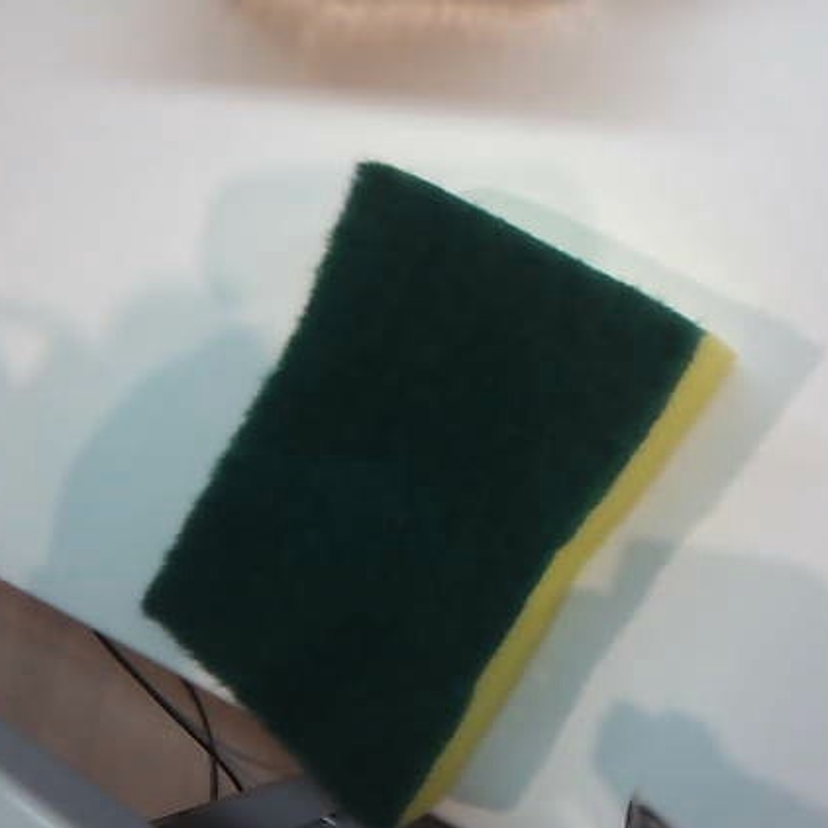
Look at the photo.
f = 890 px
What's the grasp width for the sponge? Tell me briefly.
Answer: About 2.7 in across.
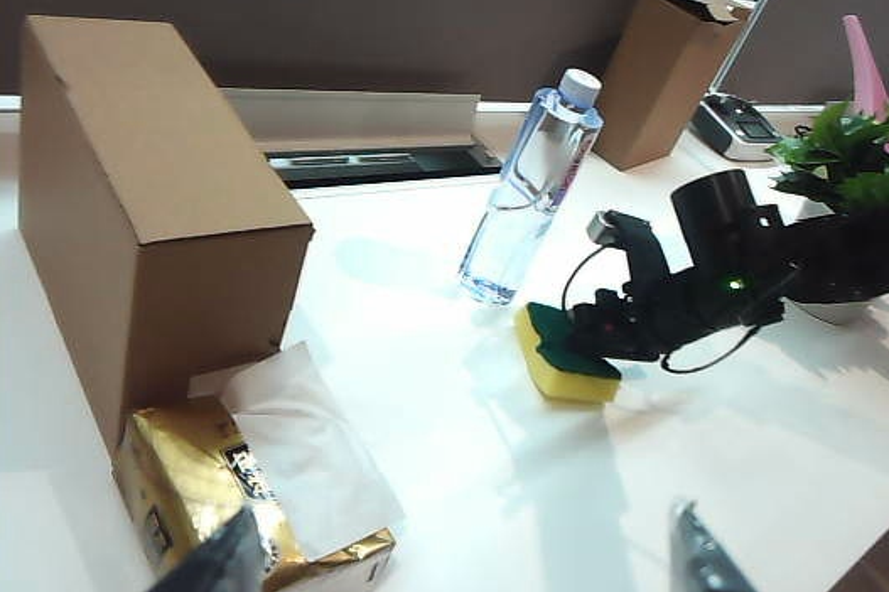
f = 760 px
What's the grasp width for the plastic container at [560, 129]? Tell me briefly.
Answer: About 2.3 in across.
